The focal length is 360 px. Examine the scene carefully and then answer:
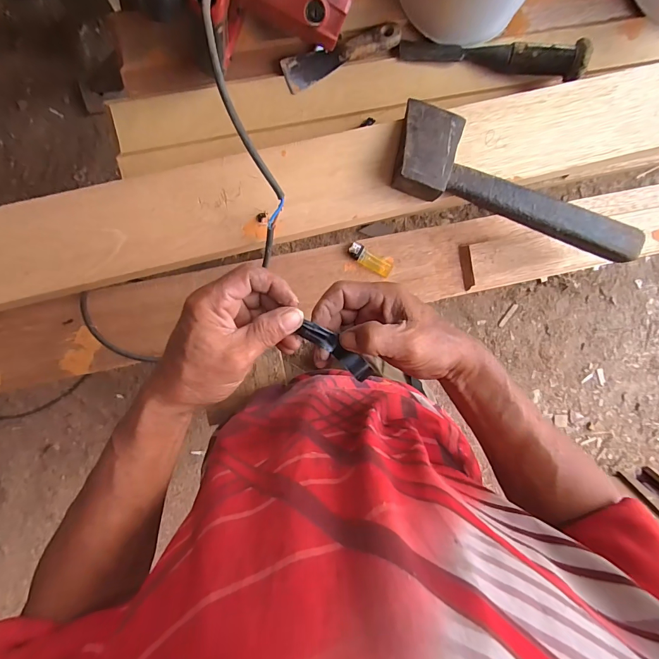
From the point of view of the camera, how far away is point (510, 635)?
0.163 meters

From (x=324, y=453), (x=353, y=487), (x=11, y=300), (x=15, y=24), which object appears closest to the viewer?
(x=353, y=487)

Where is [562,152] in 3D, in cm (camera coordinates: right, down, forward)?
(29.9, -22.7, 46.7)

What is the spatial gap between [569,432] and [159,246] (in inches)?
65.89

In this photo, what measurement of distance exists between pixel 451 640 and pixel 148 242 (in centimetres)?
44.1

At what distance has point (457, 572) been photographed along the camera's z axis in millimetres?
188

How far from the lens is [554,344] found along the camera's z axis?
1.433m

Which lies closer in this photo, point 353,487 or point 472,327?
point 353,487

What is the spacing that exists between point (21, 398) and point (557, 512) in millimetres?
1439

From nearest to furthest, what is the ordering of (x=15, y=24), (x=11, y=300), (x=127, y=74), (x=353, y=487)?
(x=353, y=487)
(x=11, y=300)
(x=127, y=74)
(x=15, y=24)

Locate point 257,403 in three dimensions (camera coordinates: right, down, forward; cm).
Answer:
(-9.2, 9.5, 46.8)

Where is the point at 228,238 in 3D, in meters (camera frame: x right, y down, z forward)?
(-0.121, -0.110, 0.437)

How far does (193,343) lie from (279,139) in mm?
343

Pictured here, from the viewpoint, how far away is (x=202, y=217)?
0.427m

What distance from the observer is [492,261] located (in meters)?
0.527

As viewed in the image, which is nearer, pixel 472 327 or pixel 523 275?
pixel 523 275

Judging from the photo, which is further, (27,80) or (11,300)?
(27,80)

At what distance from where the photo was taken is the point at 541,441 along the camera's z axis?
0.323m

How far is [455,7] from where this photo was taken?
1.569 ft

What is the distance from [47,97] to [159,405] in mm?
1366

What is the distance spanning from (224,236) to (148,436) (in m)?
0.248

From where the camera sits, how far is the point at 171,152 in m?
0.476

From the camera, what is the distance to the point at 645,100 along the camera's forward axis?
47.4 centimetres
